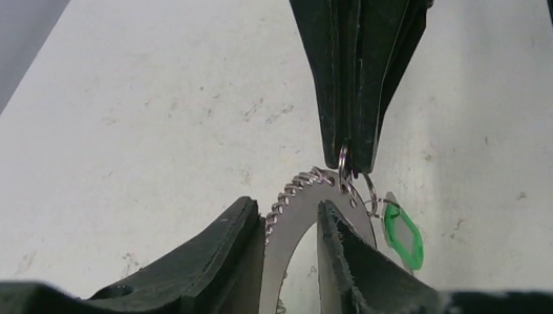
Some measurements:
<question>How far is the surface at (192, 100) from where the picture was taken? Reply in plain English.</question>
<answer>The depth is 49.3 cm.</answer>
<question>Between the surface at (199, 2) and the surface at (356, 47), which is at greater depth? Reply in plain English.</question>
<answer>The surface at (199, 2) is further away.</answer>
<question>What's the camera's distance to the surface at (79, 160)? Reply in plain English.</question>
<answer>Approximately 52.4 cm.</answer>
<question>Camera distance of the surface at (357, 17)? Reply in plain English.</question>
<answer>That's 15.5 cm.</answer>
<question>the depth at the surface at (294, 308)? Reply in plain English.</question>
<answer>Around 31.5 cm.</answer>
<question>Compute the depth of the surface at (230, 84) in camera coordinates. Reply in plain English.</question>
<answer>Close to 47.9 cm.</answer>
